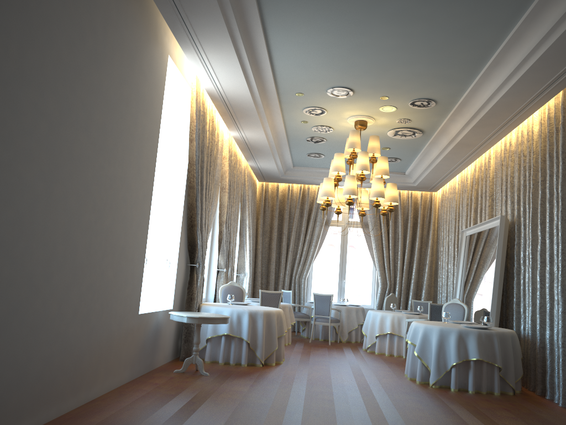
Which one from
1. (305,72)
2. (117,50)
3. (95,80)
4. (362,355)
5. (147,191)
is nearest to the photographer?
(95,80)

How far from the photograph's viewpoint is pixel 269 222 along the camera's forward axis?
45.8ft

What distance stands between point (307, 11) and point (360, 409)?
441cm

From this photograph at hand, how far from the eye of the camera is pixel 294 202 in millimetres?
13985

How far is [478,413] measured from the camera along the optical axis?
5.42 metres

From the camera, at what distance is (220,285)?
32.9ft

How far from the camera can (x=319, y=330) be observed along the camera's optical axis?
38.7 feet

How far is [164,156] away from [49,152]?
3.82 meters

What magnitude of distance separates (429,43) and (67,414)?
5.62 meters

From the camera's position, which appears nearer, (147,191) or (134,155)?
(134,155)

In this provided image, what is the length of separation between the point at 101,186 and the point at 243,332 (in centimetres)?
359

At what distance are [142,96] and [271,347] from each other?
13.8 ft

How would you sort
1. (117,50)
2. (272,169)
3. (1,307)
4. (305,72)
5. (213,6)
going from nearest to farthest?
1. (1,307)
2. (117,50)
3. (213,6)
4. (305,72)
5. (272,169)

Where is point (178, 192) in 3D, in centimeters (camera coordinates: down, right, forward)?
(-31, -158, 746)

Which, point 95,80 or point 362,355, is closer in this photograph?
point 95,80

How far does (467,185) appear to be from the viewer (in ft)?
35.9

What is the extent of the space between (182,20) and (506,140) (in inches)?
240

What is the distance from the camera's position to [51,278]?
3903 mm

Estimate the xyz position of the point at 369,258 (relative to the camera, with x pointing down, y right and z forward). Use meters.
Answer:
(1.90, 3.56, 20.18)

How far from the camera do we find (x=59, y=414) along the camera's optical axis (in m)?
4.16

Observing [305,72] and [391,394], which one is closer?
[391,394]

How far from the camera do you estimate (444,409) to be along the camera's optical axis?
5474mm

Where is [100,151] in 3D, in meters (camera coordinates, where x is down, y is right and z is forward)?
(-0.57, -1.71, 4.61)
